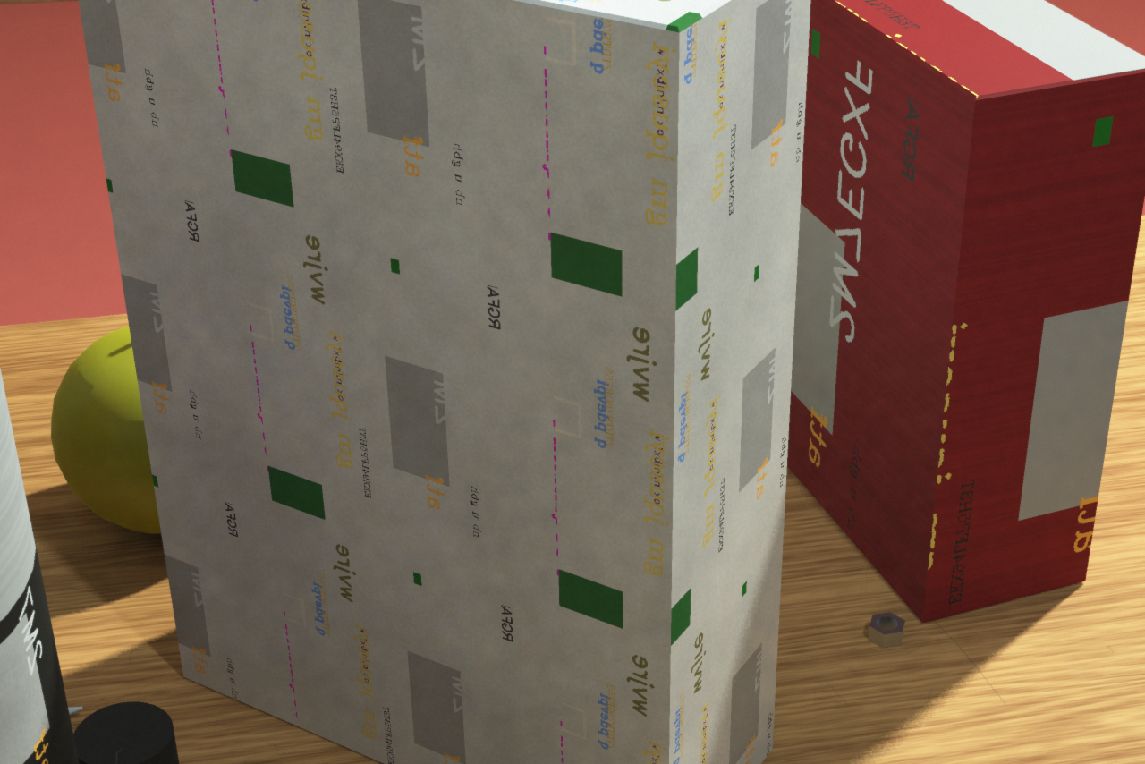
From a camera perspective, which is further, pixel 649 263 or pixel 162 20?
pixel 162 20

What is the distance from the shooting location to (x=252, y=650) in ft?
1.694

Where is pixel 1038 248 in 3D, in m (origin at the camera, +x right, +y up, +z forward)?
(0.125, 0.036, 0.502)

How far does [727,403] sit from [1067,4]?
2869mm

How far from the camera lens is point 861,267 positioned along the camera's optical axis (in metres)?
0.549

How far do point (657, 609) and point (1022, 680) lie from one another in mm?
158

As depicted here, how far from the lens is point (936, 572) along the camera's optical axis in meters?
0.548

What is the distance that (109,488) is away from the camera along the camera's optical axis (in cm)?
57.1

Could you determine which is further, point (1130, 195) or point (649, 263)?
point (1130, 195)

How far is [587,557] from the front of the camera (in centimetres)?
43.0

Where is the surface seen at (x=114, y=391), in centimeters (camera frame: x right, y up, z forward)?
(-13.8, -0.3, 56.7)

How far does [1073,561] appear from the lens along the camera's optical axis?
1.859 feet

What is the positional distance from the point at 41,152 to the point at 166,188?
2.308 m

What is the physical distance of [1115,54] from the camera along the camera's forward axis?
0.496m

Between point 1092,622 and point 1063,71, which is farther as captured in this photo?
point 1092,622

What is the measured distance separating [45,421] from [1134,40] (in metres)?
2.594

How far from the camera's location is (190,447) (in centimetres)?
49.0

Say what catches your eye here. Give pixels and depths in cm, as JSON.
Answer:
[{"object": "nut", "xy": [886, 630], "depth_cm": 54.7}]
